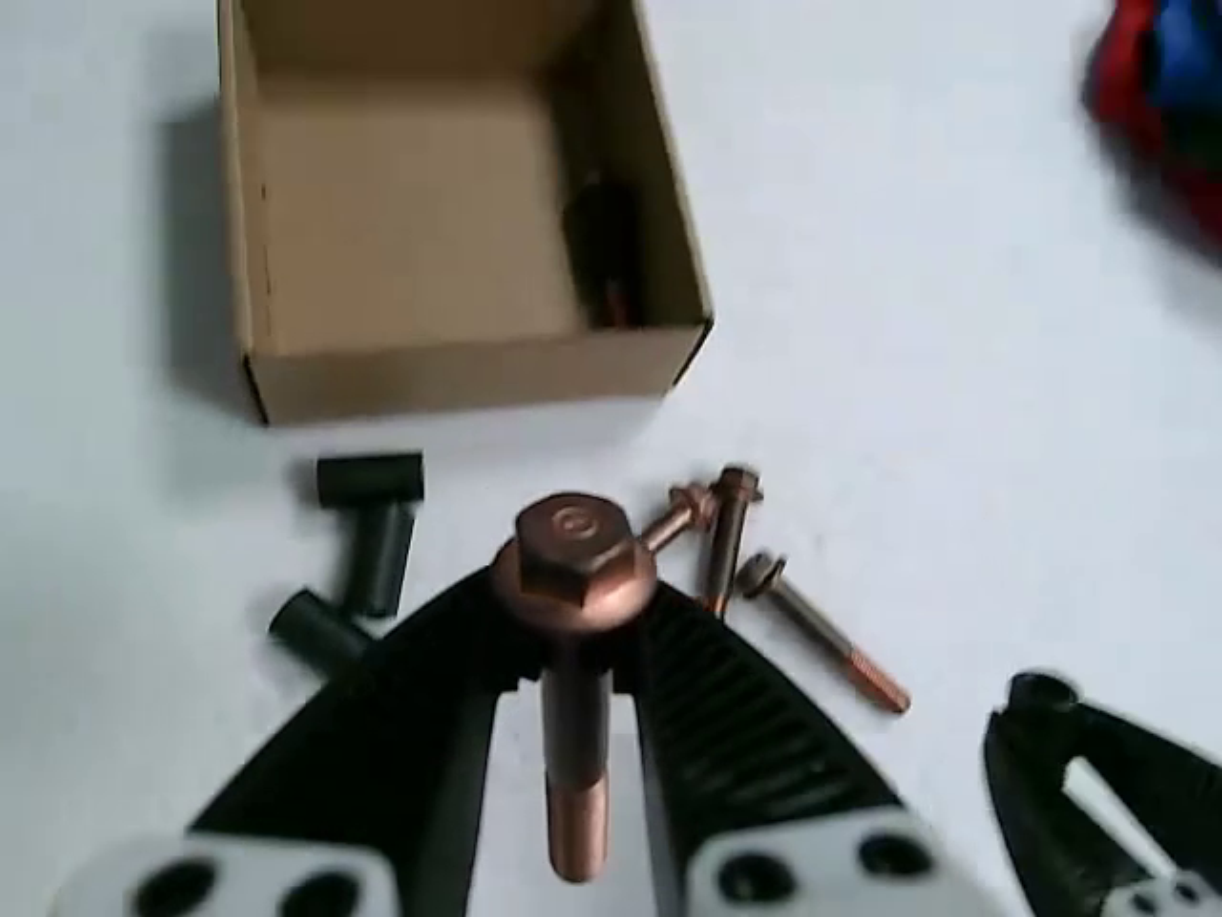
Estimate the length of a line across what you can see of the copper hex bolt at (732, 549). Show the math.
Real size ≈ 4.9 cm
Edges: (728, 601), (739, 466)
Size in the image = √((739 - 728)² + (601 - 466)²) = 135 px
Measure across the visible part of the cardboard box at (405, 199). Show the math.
Real size ≈ 15.4 cm
Edges: (230, 213), (679, 179)
Size in the image = √((679 - 230)² + (213 - 179)²) = 450 px
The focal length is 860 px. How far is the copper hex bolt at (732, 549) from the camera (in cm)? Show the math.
Distance = focal length · real size / size in the image = 860 · 4.9 / 135 = 31.2 cm
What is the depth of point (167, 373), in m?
0.302
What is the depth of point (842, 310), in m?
0.371
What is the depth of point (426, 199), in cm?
34.7
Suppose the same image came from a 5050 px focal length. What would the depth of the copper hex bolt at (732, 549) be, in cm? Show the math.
Distance = focal length · real size / size in the image = 5050 · 4.9 / 135 = 183.3 cm
